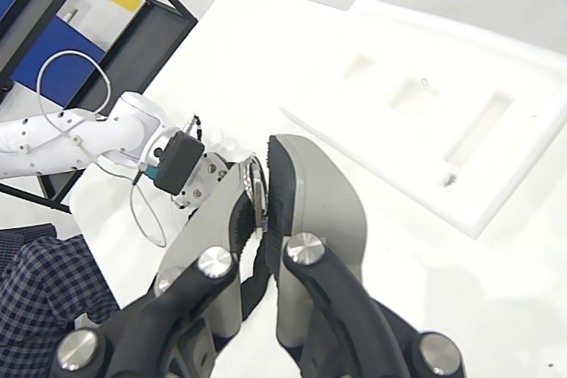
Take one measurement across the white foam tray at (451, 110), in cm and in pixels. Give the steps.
Physical span ≈ 21.0 cm
Edge pixels: (381, 177), (478, 28)
Span in the image = sqrt((478 - 381)^2 + (177 - 28)^2) = 178 px
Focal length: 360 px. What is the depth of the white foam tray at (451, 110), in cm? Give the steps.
Distance = focal length * physical span / span in the image = 360 * 21.0 / 178 = 42.5 cm
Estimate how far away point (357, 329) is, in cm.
7.0
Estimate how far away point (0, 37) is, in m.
1.151
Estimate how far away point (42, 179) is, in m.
1.259
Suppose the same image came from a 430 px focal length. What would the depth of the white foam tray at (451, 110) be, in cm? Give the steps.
Distance = focal length * physical span / span in the image = 430 * 21.0 / 178 = 50.7 cm
